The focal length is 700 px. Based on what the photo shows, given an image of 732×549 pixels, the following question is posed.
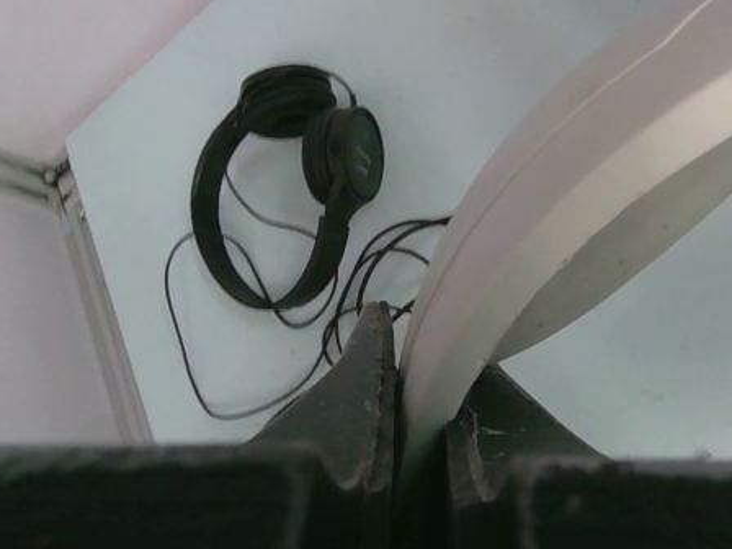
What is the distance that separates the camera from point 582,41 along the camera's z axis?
1.463 ft

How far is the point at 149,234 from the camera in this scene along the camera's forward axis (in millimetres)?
620

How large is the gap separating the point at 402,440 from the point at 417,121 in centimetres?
42.7

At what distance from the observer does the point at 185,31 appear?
655 mm

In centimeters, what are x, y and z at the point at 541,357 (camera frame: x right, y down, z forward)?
(10.7, 5.0, 42.0)

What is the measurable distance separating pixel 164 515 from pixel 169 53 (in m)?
0.684

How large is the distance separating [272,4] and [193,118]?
12.0cm

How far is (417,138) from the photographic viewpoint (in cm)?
49.9

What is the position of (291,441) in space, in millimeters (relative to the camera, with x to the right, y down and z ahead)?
(-8, 19, 81)

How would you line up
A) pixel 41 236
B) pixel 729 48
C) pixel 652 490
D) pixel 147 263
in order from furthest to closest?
1. pixel 41 236
2. pixel 147 263
3. pixel 729 48
4. pixel 652 490

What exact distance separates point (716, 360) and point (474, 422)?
1.099 ft

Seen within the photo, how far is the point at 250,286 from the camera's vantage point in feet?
1.802

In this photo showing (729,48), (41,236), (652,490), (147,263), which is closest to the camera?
(652,490)

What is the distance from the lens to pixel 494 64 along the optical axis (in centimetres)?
47.8

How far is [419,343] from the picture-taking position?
97mm

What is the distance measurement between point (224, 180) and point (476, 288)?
52.3cm

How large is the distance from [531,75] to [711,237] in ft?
0.535

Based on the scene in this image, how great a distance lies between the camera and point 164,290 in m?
0.596

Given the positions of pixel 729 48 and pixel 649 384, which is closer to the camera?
pixel 729 48

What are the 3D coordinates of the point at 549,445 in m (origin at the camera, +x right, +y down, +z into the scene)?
(0.020, 0.019, 0.077)

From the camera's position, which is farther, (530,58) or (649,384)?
(530,58)

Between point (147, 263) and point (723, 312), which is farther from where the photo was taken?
point (147, 263)

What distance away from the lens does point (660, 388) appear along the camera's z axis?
0.380m
